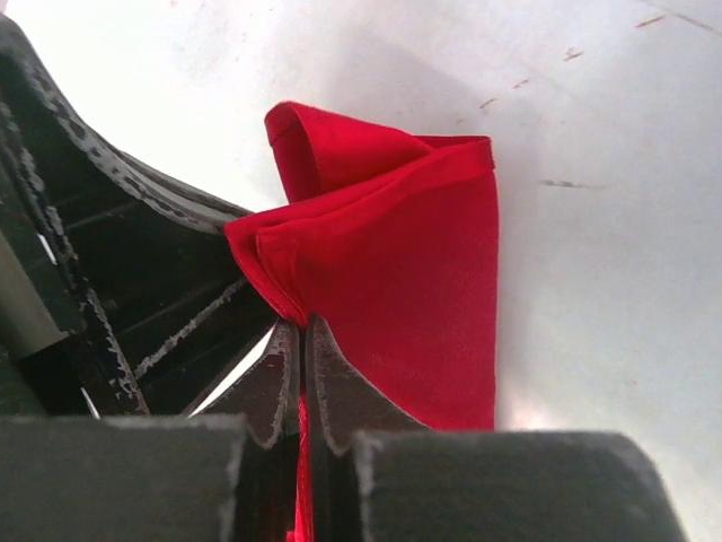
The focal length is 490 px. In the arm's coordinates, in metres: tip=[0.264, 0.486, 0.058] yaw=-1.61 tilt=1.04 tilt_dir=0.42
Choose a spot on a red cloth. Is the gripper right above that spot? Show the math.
Red cloth: at (372, 256)
Spot straight below the gripper: (303, 326)
Error right in the image ≈ 0.018 m
Error up in the image ≈ 0.022 m
Image right, in the arm's axes = (cos(yaw), sin(yaw)) = (cos(-1.61), sin(-1.61)) = (-0.039, -0.999)
Image up, in the arm's axes = (-sin(yaw), cos(yaw)) = (0.999, -0.039)
Move = error right * image right + error up * image up = 0.018 * (-0.039, -0.999) + 0.022 * (0.999, -0.039) = (0.021, -0.019) m
New position = tip + move = (0.264, 0.486) + (0.021, -0.019) = (0.285, 0.467) m
Length of the move = sqrt(0.021^2 + (-0.019)^2) = 0.028 m
Lined up (within 0.02 m)? 0.028 >= 0.02, so no
